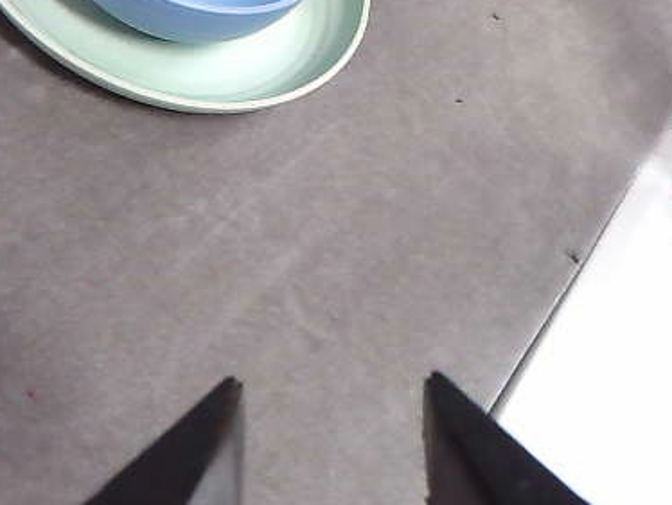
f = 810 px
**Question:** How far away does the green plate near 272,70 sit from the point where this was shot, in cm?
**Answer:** 39.8 cm

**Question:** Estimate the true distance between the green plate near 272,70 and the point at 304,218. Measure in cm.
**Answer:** 7.8 cm

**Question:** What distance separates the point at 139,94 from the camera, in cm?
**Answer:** 34.3 cm

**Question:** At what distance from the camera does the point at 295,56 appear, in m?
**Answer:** 0.408 m

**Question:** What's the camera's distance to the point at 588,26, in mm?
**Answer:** 533 mm

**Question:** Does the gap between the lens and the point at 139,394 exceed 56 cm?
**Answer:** no

